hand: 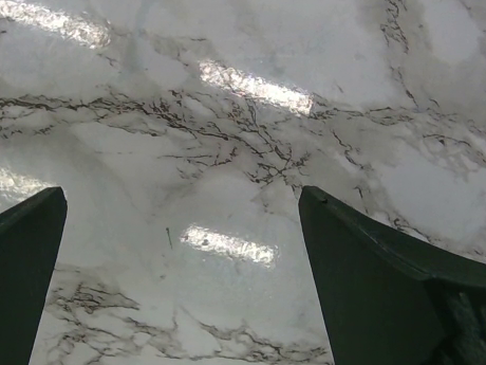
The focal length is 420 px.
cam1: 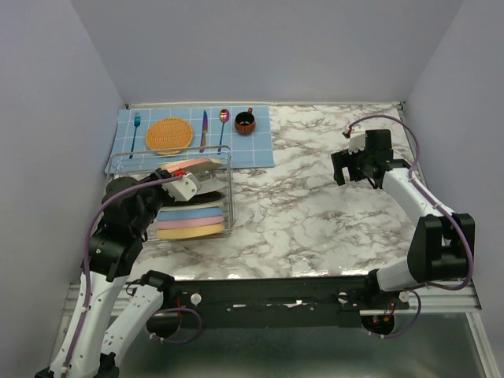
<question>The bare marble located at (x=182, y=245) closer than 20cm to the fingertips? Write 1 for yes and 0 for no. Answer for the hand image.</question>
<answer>1</answer>
